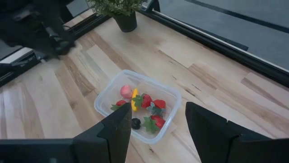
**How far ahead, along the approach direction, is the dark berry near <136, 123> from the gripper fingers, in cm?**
17.3 cm

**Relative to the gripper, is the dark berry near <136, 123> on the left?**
yes

